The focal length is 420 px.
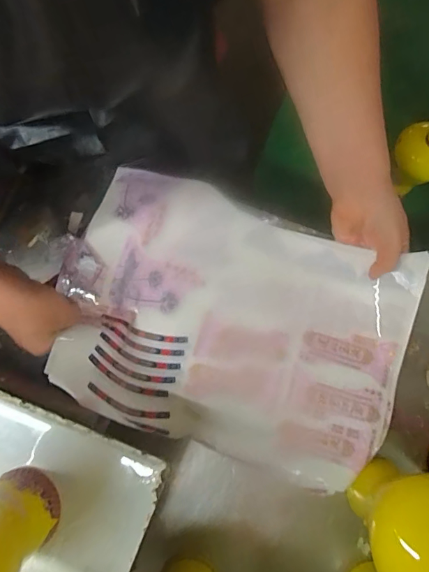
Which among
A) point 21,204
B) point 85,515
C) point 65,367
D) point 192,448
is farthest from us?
point 21,204

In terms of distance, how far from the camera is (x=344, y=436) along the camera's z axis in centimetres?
48.7

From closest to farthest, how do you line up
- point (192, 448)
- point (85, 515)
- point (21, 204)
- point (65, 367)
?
point (85, 515)
point (65, 367)
point (192, 448)
point (21, 204)

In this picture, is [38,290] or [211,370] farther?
[211,370]

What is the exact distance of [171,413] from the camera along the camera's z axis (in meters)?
0.50

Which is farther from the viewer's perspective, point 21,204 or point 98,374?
point 21,204

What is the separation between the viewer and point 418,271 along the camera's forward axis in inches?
19.05

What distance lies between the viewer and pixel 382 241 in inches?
17.87

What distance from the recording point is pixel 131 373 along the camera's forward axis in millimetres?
493

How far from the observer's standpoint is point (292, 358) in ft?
1.72

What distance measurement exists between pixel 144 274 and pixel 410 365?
1.148 ft

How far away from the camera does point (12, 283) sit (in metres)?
0.38

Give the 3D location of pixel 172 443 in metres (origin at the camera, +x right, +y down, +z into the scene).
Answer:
(-0.048, 0.181, 0.492)

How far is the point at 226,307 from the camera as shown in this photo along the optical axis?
1.742 ft

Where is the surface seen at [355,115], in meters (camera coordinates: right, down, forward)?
(0.133, -0.161, 0.380)

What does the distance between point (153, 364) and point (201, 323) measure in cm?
7.6

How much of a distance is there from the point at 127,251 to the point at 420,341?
38.4cm

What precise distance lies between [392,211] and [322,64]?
0.17m

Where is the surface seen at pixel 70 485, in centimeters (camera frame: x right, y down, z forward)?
(-12.6, 17.4, 38.0)

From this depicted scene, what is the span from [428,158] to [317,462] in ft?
1.89

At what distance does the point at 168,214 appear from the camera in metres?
0.53

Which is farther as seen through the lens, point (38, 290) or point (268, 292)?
point (268, 292)

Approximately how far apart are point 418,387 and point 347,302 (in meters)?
0.14
